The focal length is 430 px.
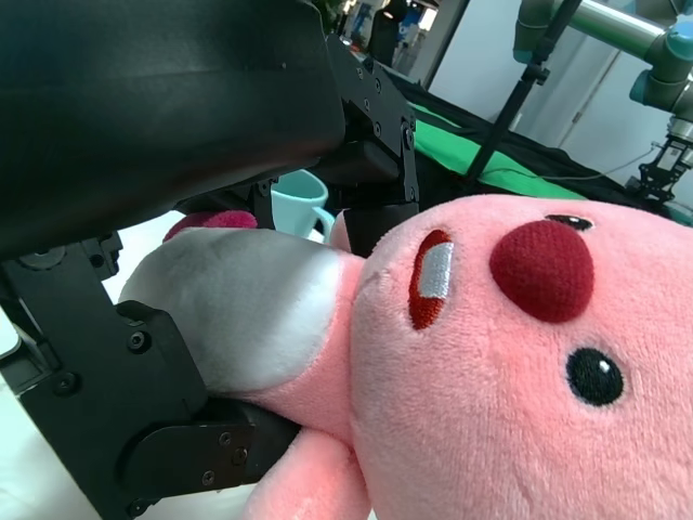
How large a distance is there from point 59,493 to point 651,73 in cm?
121.7

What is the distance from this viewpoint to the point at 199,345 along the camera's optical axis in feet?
0.332

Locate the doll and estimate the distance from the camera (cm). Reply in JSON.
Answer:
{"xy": [509, 369], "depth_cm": 7.3}

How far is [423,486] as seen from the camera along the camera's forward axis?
79mm

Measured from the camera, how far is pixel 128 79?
0.181 feet

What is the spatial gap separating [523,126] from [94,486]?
2.047 metres

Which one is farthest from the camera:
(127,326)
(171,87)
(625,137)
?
(625,137)

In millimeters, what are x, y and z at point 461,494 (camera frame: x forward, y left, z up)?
(74, -19, -41)

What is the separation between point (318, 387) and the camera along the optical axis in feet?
0.319

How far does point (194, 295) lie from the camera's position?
105 mm

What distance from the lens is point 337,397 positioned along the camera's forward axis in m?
0.097

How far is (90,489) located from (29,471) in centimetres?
14.9

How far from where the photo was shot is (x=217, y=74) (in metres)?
0.065

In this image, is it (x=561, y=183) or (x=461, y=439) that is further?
(x=561, y=183)

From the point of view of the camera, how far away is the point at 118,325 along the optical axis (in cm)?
8.1

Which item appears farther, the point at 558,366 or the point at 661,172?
the point at 661,172

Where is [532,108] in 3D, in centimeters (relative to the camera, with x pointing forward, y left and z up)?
(183.9, -77.5, 65.2)
